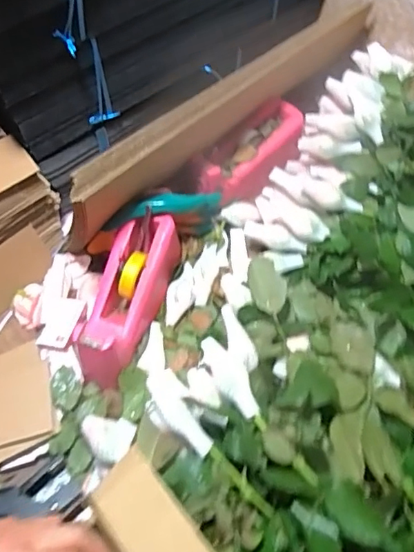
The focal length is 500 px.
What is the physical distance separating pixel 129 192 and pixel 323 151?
0.926ft

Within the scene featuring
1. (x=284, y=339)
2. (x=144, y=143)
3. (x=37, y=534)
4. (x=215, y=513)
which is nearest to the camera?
(x=37, y=534)

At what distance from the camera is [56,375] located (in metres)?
0.630

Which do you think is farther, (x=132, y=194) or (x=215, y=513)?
(x=132, y=194)

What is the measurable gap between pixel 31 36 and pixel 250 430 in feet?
1.491

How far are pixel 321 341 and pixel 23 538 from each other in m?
0.366

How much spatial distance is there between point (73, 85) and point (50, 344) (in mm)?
328

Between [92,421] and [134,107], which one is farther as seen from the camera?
[134,107]

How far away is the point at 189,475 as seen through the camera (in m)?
0.520

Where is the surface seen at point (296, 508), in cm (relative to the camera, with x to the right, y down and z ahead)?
(6.4, 16.1, 43.0)

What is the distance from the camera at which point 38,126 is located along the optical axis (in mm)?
611

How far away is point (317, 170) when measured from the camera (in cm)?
70.8

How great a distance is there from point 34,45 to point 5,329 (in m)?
0.381

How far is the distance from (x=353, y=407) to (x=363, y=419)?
0.52 inches

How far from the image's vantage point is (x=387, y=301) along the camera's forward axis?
648 mm

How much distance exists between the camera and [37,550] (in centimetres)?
42.4

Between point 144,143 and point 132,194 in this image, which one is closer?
point 144,143

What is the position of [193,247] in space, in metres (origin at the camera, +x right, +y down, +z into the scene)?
(-0.020, -0.046, 0.712)

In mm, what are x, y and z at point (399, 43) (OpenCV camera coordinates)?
(303, -365, 744)

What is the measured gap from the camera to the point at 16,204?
643 mm

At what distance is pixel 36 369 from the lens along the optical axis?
2.121ft

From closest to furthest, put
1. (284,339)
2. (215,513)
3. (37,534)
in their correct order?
(37,534) → (215,513) → (284,339)

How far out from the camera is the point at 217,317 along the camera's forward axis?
2.255ft
